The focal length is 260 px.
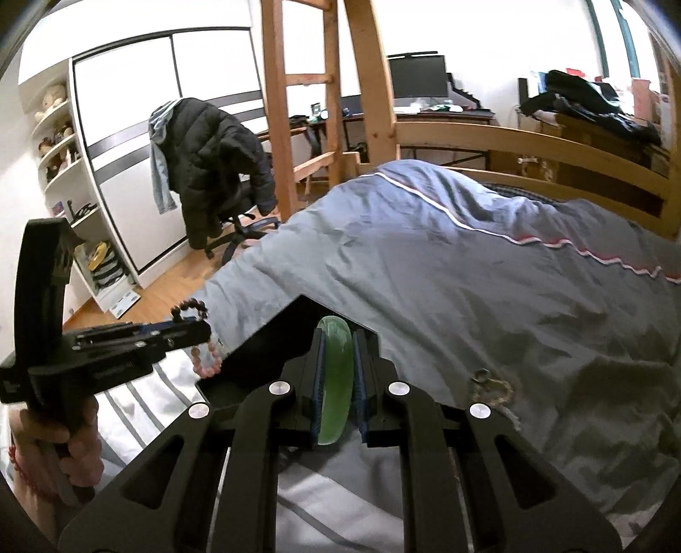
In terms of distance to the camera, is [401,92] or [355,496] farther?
[401,92]

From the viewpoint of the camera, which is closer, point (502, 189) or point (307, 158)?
point (502, 189)

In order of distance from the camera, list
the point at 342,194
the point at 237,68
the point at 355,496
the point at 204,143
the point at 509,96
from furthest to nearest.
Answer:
1. the point at 237,68
2. the point at 509,96
3. the point at 204,143
4. the point at 342,194
5. the point at 355,496

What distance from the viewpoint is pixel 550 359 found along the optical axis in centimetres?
22.2

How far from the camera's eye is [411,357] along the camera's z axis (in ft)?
0.969

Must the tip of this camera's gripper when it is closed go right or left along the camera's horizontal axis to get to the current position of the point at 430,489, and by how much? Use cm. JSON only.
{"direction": "right", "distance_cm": 1.8}

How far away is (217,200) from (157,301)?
31.67 inches

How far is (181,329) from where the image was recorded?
16.5cm

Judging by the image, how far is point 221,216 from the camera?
139.0 centimetres

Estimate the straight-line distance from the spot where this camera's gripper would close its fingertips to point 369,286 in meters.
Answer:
0.237

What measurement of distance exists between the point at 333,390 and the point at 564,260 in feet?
1.484

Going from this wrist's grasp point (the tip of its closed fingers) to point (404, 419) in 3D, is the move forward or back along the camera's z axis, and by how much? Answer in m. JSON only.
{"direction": "back", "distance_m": 0.063}

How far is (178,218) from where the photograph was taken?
179.9 centimetres

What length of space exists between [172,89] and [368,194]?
2.092m

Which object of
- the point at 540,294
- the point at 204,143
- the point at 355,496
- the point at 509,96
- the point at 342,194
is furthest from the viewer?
the point at 509,96

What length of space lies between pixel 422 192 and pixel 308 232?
24.8cm

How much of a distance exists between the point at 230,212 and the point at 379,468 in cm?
146.7

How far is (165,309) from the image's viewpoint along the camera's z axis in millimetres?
1344

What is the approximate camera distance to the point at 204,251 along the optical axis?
5.629ft

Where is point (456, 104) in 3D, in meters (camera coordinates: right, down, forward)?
(0.791, -1.169, 1.400)

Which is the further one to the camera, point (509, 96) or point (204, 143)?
point (509, 96)

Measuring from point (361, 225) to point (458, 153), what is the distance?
166.1 cm

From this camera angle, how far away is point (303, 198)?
7.584 ft

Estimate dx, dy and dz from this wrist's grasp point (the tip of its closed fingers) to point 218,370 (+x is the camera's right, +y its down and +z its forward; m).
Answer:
(-0.105, 0.044, 0.068)

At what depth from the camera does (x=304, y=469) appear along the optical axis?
0.688 ft

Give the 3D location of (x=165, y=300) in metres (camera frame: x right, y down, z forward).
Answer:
(-1.123, 0.161, 1.421)

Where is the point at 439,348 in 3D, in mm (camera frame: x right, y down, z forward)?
(117, 86, 288)
